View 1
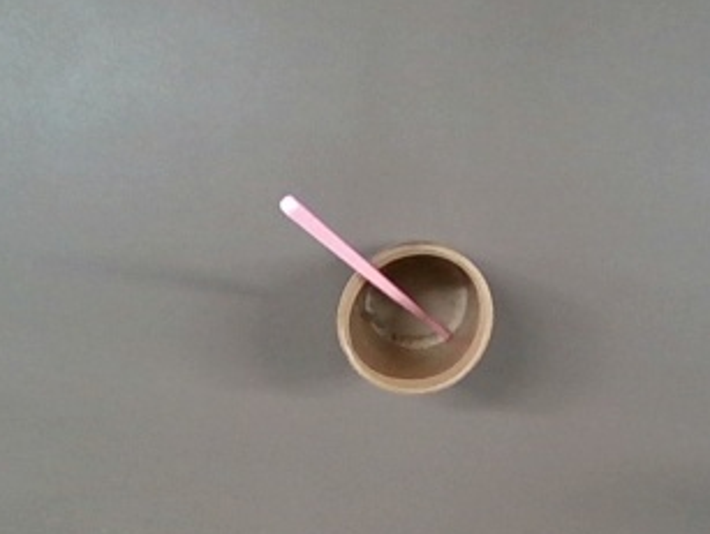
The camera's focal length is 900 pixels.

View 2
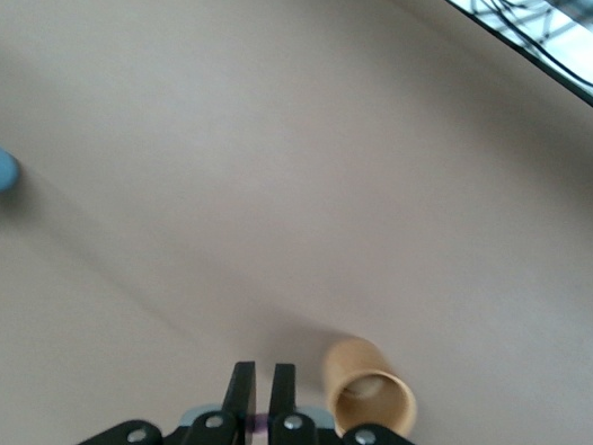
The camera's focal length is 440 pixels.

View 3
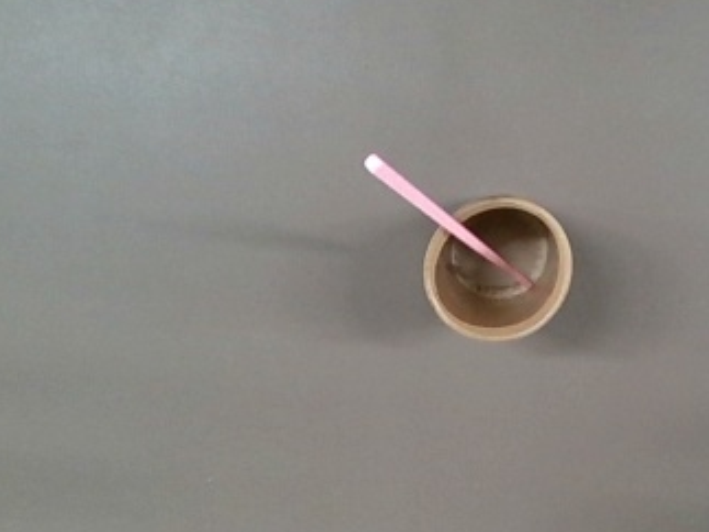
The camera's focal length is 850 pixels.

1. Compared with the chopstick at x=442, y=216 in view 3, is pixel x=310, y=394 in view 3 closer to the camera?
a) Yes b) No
b
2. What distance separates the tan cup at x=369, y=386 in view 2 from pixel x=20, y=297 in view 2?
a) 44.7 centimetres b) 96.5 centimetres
a
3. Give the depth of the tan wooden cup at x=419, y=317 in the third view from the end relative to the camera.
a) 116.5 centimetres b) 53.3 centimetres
b
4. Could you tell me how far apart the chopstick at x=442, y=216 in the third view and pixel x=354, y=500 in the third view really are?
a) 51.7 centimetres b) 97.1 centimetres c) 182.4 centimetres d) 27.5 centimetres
d
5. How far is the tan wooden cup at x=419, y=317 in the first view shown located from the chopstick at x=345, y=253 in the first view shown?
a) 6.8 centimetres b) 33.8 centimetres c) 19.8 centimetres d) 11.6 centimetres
d
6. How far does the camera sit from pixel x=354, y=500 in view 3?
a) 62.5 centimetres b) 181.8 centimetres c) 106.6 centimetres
a
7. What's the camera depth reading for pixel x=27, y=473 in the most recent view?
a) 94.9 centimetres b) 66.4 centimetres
b
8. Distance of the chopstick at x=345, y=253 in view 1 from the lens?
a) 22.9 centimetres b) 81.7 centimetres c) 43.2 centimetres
c
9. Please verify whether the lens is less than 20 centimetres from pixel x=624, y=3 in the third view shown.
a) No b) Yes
a
